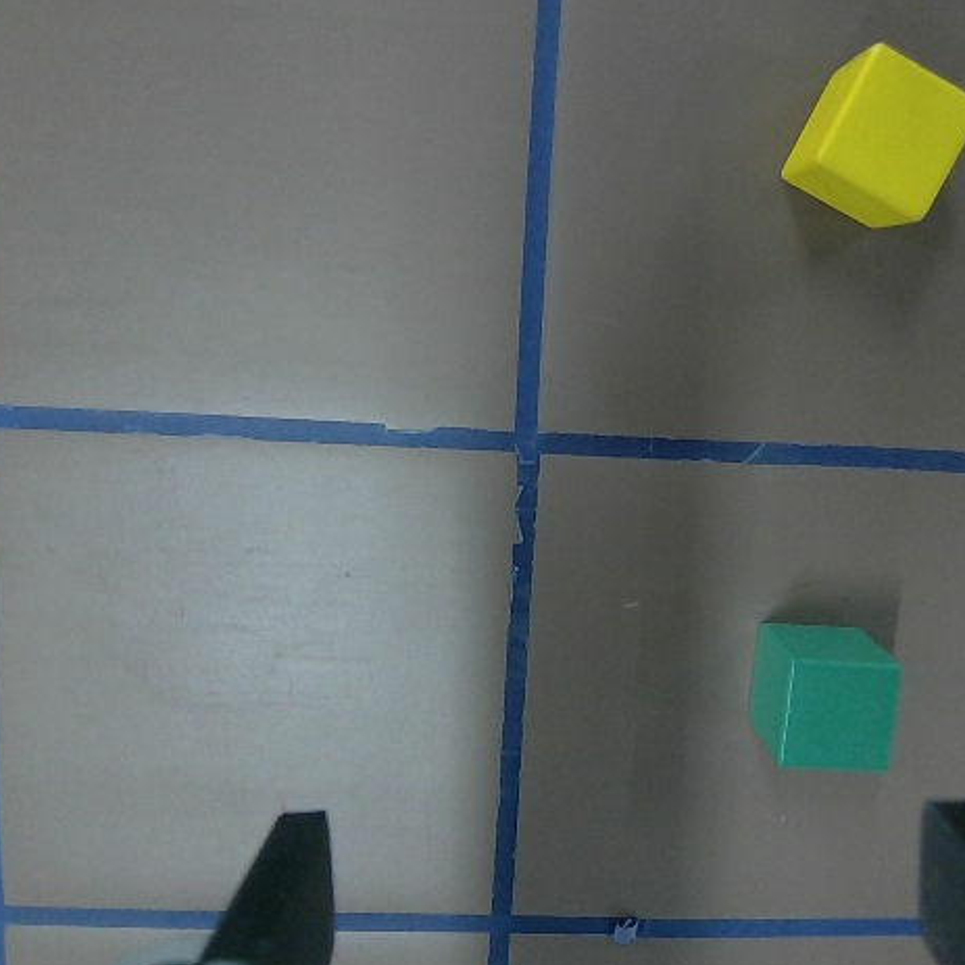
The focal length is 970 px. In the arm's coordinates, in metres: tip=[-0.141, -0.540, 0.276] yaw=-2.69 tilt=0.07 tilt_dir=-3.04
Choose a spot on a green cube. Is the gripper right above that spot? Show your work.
Green cube: at (826, 684)
Where the gripper would land: (535, 524)
Error right in the picture ≈ 0.118 m
Error up in the picture ≈ -0.064 m
Picture right, in the arm's axes = (cos(yaw), sin(yaw)) = (cos(-2.69), sin(-2.69)) = (-0.900, -0.436)
Picture up, in the arm's axes = (-sin(yaw), cos(yaw)) = (0.436, -0.900)
Move = error right · picture right + error up · picture up = 0.118 · (-0.900, -0.436) + (-0.064) · (0.436, -0.900) = (-0.134, 0.006) m
Goal = tip + move = (-0.141, -0.540) + (-0.134, 0.006) = (-0.275, -0.534) m
Length of the move = √((-0.134)² + 0.006²) = 0.134 m
Lined up (within 0.02 m)? 0.134 ≥ 0.02, so no
